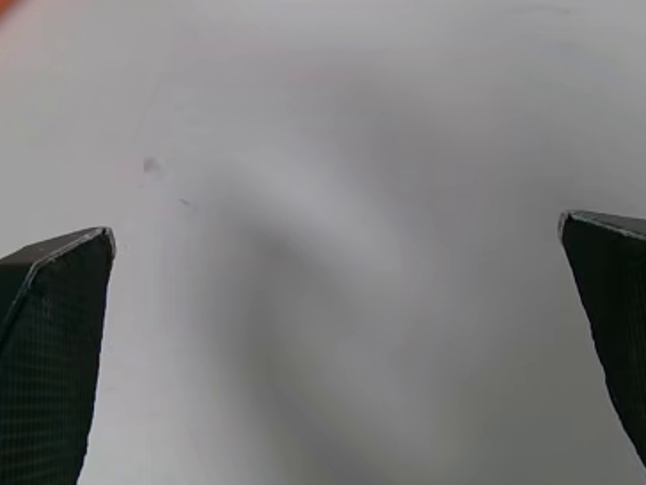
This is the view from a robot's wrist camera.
> Tell me the distance between the camera and the surface at [366, 322].
roughly 14.8 centimeters
> The surface at [520, 111] — depth?
roughly 16.7 centimeters
> Is the surface at [357, 409] or the surface at [57, 6] the nearer one?
the surface at [357, 409]
> Say the depth of the surface at [222, 247].
roughly 15.6 centimeters
